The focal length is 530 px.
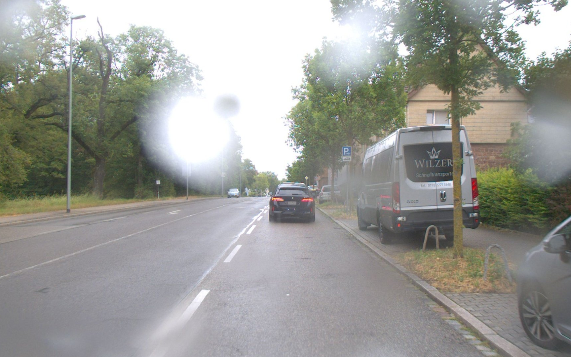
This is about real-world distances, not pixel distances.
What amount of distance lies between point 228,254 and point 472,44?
6307mm

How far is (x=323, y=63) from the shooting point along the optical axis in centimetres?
2613

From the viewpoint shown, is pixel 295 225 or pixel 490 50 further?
pixel 295 225

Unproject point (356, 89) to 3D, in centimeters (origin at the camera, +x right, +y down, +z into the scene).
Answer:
(330, -397, 2489)

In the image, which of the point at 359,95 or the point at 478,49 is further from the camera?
the point at 359,95

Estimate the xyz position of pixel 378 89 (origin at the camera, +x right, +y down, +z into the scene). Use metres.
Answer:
(4.56, -4.13, 25.96)

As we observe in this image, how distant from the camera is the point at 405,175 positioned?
11.9 meters

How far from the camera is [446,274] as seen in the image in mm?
8382

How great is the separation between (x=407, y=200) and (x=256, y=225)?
9.38 m

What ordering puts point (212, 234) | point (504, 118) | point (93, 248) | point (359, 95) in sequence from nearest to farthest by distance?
point (93, 248) → point (212, 234) → point (359, 95) → point (504, 118)

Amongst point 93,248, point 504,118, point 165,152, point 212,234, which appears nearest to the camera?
point 93,248

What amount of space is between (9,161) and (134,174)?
1481 inches

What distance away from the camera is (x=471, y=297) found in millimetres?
7126

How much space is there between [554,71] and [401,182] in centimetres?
431

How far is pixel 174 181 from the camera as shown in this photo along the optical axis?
70.5m

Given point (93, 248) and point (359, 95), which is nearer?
point (93, 248)

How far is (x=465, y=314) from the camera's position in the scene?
632 centimetres

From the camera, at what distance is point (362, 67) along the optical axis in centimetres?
2436

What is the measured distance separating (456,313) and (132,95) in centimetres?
4180

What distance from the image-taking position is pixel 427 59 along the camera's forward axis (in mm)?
9073

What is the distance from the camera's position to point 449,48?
350 inches

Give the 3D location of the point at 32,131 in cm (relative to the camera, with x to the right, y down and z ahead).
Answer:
(-2653, -465, 5651)

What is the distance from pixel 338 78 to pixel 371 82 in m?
2.16
